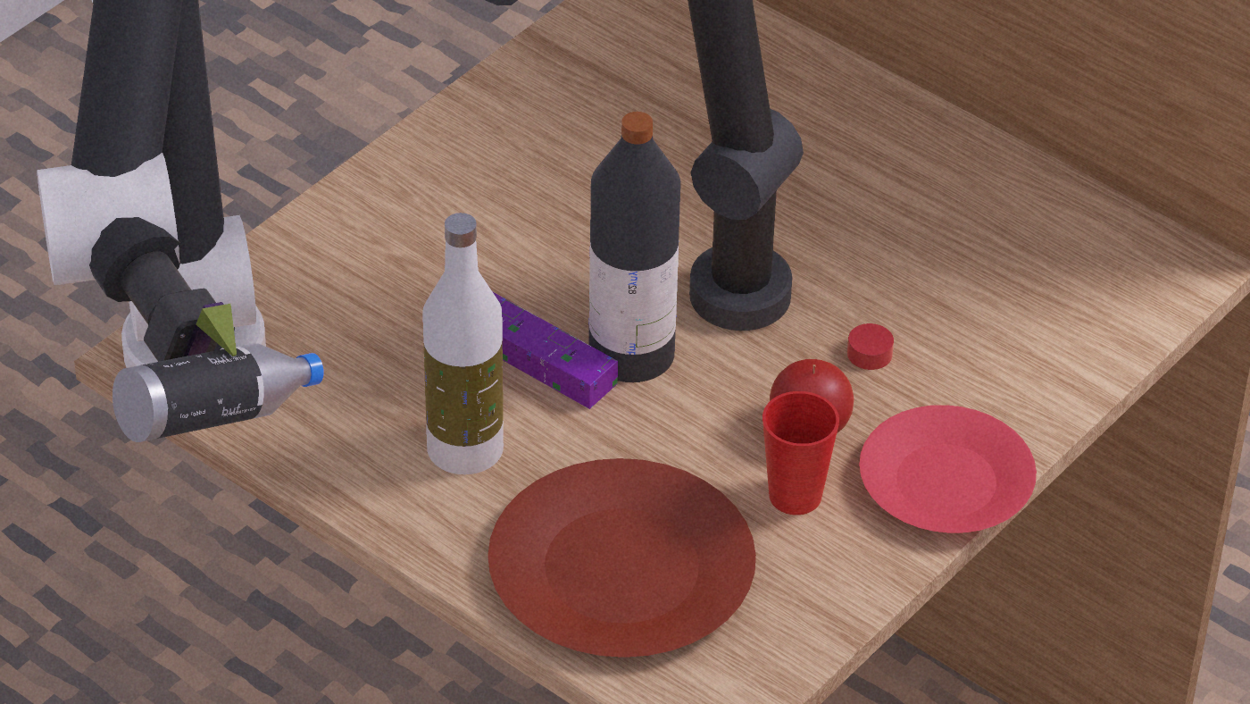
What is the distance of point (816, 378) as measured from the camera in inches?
141.42

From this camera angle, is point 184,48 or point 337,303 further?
point 337,303

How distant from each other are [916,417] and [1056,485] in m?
0.658

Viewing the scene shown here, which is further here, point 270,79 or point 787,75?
point 270,79

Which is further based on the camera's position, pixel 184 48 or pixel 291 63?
pixel 291 63

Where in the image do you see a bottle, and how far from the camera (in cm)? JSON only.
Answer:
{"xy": [462, 359], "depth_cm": 348.5}

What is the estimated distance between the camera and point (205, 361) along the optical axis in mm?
3308

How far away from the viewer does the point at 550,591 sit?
3.482 m

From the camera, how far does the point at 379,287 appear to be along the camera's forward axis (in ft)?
12.423

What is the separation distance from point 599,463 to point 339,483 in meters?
0.257

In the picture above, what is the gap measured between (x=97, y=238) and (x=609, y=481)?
559 mm

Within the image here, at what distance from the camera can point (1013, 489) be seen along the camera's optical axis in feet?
11.737

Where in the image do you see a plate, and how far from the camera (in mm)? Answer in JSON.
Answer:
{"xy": [621, 557], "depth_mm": 3516}

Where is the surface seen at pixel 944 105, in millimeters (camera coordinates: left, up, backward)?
(-351, 271, -4008)

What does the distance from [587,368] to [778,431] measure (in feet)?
0.730

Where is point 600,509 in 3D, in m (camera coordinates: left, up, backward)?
(0.024, -0.154, -3.560)

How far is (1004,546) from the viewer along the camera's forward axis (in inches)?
172.58

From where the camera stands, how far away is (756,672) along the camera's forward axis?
3.421 metres

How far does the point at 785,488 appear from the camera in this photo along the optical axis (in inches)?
139.24
